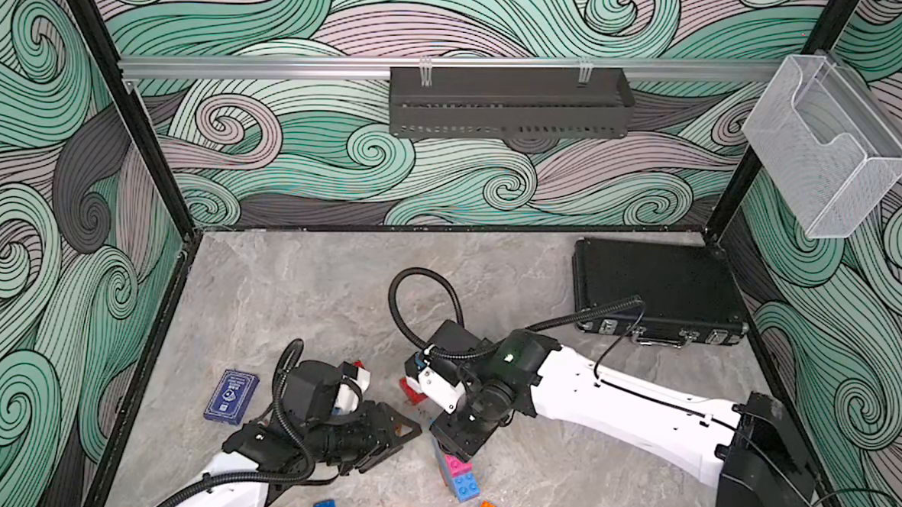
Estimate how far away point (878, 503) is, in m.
0.837
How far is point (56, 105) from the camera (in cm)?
85.5
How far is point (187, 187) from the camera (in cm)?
118.6
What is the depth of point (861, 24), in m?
0.870
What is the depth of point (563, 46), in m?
0.961
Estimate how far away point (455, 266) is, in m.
1.174
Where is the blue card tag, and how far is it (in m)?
(229, 402), 0.945 m
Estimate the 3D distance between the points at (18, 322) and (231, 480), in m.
0.459
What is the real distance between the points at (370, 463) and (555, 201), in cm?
73.4
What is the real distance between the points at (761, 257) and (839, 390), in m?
0.302
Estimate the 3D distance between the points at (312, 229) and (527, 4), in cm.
63.7
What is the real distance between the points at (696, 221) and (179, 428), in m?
1.153
